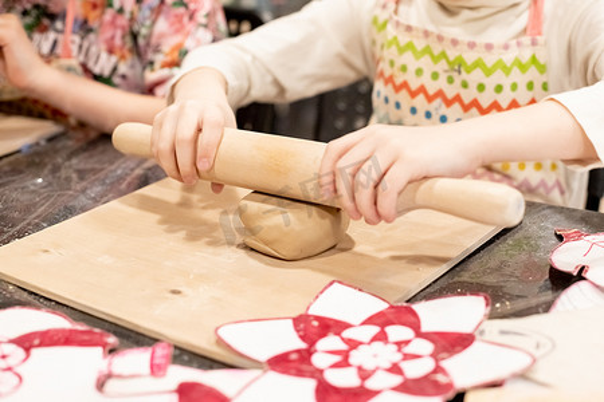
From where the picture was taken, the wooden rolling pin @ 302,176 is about 37 inches away.
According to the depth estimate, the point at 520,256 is 37 inches from the camera.
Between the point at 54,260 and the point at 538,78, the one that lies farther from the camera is the point at 538,78.
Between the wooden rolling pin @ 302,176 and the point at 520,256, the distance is 7 inches.
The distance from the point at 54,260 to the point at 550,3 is 21 inches.
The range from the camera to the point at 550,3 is 45 inches.
